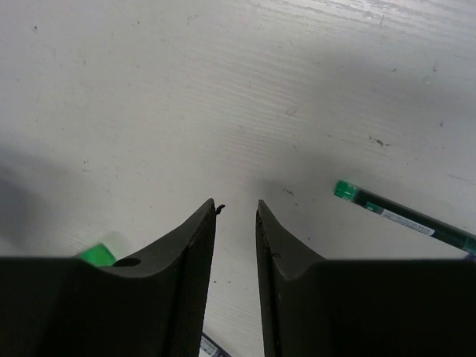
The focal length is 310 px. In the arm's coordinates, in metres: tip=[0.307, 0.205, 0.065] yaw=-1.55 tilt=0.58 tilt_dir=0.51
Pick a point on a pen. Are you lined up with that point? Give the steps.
Pen: pixel (413, 219)
Where the gripper would land: (263, 169)
Gap right in the image ≈ 0.091 m
Gap up in the image ≈ -0.019 m
Image right, in the arm's axes = (cos(yaw), sin(yaw)) = (cos(-1.55), sin(-1.55)) = (0.021, -1.000)
Image up, in the arm's axes = (-sin(yaw), cos(yaw)) = (1.000, 0.021)
Move = gap right × image right + gap up × image up = 0.091 × (0.021, -1.000) + (-0.019) × (1.000, 0.021) = (-0.017, -0.091) m
Target = tip + move = (0.307, 0.205) + (-0.017, -0.091) = (0.290, 0.114) m
Length of the move = √((-0.017)² + (-0.091)²) = 0.093 m
Lined up (within 0.02 m)? 0.093 ≥ 0.02, so no
